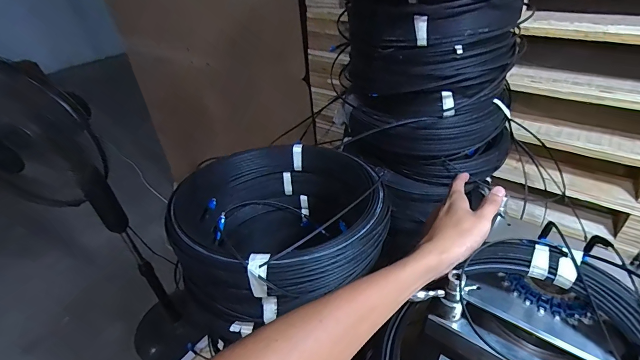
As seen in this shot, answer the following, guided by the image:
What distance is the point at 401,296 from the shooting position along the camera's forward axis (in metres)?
0.34

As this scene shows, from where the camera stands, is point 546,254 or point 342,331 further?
point 546,254

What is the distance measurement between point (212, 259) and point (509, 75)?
2.516ft

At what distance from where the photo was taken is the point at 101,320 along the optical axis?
69.13 inches

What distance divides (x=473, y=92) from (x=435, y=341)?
1.381 ft

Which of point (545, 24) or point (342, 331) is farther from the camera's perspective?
point (545, 24)

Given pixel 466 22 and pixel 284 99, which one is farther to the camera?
pixel 284 99

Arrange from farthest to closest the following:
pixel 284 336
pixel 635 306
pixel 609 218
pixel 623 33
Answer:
pixel 609 218
pixel 623 33
pixel 635 306
pixel 284 336

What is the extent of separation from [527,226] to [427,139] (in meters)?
0.23

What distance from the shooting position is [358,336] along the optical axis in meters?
0.30

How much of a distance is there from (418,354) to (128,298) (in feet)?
5.66

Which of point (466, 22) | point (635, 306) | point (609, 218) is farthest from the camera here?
point (609, 218)

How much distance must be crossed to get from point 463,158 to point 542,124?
33.4 cm

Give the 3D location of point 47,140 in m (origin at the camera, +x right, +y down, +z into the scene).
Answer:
(-0.632, -0.090, 0.815)

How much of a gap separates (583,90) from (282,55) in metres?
0.88

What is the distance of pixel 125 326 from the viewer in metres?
1.73

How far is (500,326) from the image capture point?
0.40 meters

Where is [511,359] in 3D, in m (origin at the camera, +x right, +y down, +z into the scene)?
(0.210, 0.198, 0.365)

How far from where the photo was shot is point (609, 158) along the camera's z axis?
0.72 m

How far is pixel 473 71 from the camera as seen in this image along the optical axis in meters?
0.59

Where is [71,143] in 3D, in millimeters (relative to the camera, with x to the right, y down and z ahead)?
(-627, -91, 884)

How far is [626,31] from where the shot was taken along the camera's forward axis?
621 mm

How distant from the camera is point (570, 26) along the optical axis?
658 mm
